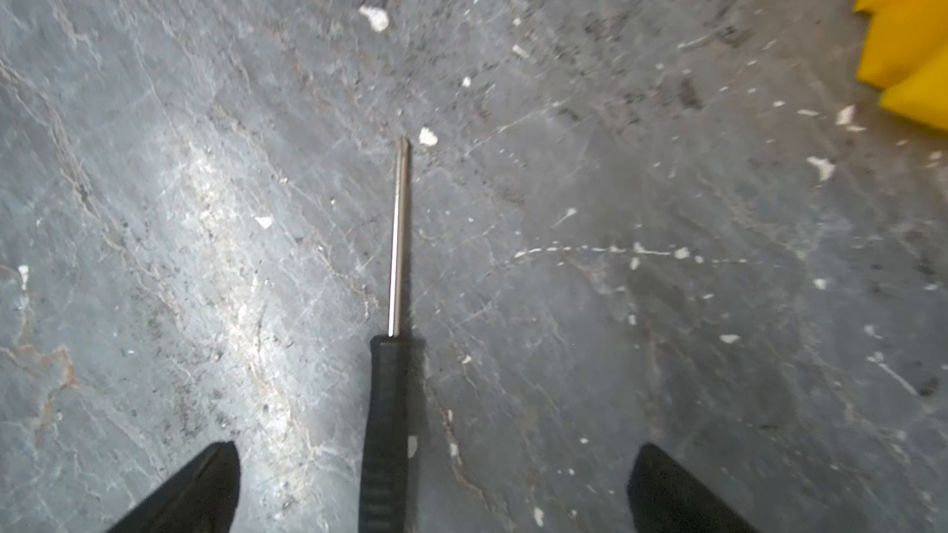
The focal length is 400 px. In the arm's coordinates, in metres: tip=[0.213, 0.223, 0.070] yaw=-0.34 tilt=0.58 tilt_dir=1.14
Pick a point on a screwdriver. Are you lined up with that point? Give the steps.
Screwdriver: pixel (386, 427)
Going straight down, the gripper lands at: (429, 385)
Gap right in the picture ≈ -0.015 m
Gap up in the picture ≈ -0.009 m
Picture right, in the arm's axes = (cos(yaw), sin(yaw)) = (cos(-0.34), sin(-0.34)) = (0.943, -0.333)
Picture up, in the arm's axes = (-sin(yaw), cos(yaw)) = (0.333, 0.943)
Move = gap right · picture right + gap up · picture up = -0.015 · (0.943, -0.333) + (-0.009) · (0.333, 0.943) = (-0.017, -0.003) m
Goal = tip + move = (0.213, 0.223) + (-0.017, -0.003) = (0.196, 0.220) m
Length of the move = √((-0.017)² + (-0.003)²) = 0.017 m
Lined up (within 0.02 m)? 0.017 < 0.02, so yes
